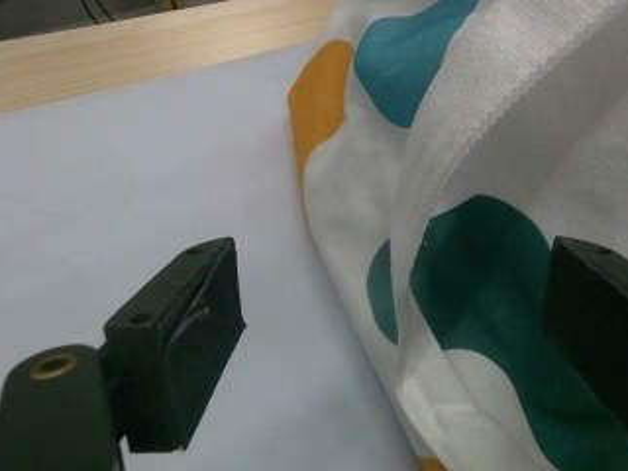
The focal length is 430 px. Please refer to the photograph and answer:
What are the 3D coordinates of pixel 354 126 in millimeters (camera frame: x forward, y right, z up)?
(181, 17, 46)

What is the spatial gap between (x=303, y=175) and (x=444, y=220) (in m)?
0.092

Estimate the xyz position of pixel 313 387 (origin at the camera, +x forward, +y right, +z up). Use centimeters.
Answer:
(19.0, 0.0, -6.8)

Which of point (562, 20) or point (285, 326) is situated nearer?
point (562, 20)

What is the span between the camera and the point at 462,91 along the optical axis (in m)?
0.093

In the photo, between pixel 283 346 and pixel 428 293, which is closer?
pixel 428 293

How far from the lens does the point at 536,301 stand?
12.7 centimetres

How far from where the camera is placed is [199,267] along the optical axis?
0.278 ft

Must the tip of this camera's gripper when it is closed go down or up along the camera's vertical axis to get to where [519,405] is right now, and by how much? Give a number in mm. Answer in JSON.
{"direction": "down", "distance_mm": 53}

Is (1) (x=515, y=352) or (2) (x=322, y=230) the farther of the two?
(2) (x=322, y=230)

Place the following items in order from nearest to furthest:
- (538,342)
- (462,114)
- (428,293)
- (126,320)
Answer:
(126,320)
(462,114)
(538,342)
(428,293)

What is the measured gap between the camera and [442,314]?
0.158m

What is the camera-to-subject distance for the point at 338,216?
185mm

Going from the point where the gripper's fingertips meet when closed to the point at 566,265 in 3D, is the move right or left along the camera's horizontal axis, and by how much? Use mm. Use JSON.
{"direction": "right", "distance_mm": 32}

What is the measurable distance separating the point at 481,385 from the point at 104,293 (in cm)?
17.0

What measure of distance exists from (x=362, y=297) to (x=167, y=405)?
0.376 ft

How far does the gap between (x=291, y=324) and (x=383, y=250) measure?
6.0cm

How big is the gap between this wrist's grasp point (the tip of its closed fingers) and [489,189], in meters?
0.044

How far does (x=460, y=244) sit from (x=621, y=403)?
0.080m

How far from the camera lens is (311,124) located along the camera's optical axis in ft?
0.722

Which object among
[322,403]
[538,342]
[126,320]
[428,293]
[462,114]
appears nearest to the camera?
[126,320]

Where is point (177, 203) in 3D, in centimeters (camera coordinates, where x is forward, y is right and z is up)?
(23.4, -7.2, 1.7)

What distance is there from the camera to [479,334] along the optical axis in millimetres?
152

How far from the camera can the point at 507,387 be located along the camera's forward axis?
14.6cm

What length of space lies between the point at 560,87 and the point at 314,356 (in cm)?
14.6

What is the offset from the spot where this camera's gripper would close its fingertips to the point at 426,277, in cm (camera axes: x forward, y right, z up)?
(4.7, 2.3, -0.9)

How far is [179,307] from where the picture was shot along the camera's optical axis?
74 mm
